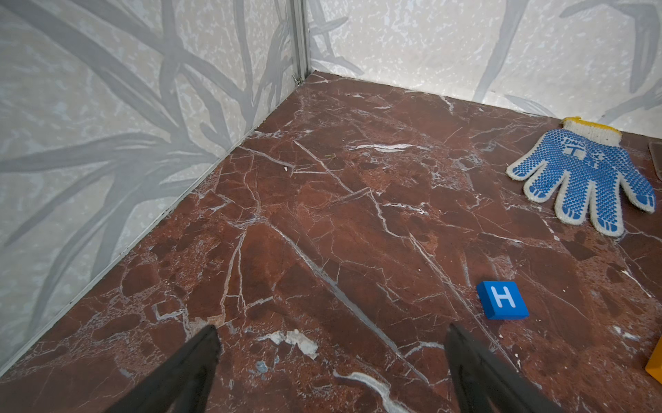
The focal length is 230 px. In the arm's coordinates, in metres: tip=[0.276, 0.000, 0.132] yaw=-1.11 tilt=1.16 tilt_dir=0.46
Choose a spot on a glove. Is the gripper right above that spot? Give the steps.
Glove: pixel (578, 158)
Going straight down, the gripper lands at: (327, 376)
Gap right in the picture ≈ 0.359 m
Gap up in the picture ≈ 0.236 m
Picture right, in the arm's axes = (cos(yaw), sin(yaw)) = (cos(-1.11), sin(-1.11)) = (0.445, -0.896)
Picture up, in the arm's axes = (-sin(yaw), cos(yaw)) = (0.896, 0.445)
Move = gap right · picture right + gap up · picture up = 0.359 · (0.445, -0.896) + 0.236 · (0.896, 0.445) = (0.371, -0.217) m
Goal = tip + move = (0.276, 0.000) + (0.371, -0.217) = (0.647, -0.217) m
Length of the move = √(0.371² + (-0.217)²) = 0.430 m
Lined up (within 0.02 m)? 0.430 ≥ 0.02, so no
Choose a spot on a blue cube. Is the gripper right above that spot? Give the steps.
Blue cube: pixel (500, 296)
Going straight down, the gripper lands at: (327, 376)
Gap right in the picture ≈ 0.159 m
Gap up in the picture ≈ 0.054 m
Picture right, in the arm's axes = (cos(yaw), sin(yaw)) = (cos(-1.11), sin(-1.11)) = (0.445, -0.896)
Picture up, in the arm's axes = (-sin(yaw), cos(yaw)) = (0.896, 0.445)
Move = gap right · picture right + gap up · picture up = 0.159 · (0.445, -0.896) + 0.054 · (0.896, 0.445) = (0.119, -0.118) m
Goal = tip + move = (0.276, 0.000) + (0.119, -0.118) = (0.395, -0.118) m
Length of the move = √(0.119² + (-0.118)²) = 0.168 m
Lined up (within 0.02 m)? 0.168 ≥ 0.02, so no
